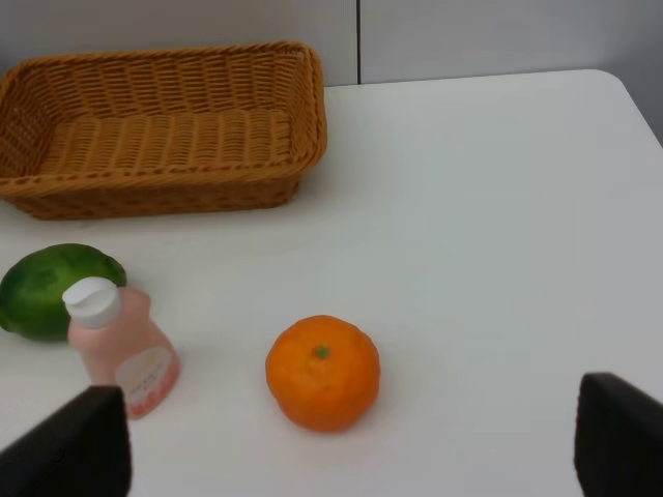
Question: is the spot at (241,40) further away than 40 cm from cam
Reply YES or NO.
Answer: YES

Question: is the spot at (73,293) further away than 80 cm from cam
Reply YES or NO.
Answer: NO

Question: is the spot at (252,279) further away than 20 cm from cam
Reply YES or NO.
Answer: YES

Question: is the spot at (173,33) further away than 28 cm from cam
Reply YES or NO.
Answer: YES

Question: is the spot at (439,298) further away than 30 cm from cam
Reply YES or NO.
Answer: YES

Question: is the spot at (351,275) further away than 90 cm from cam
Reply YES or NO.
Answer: NO

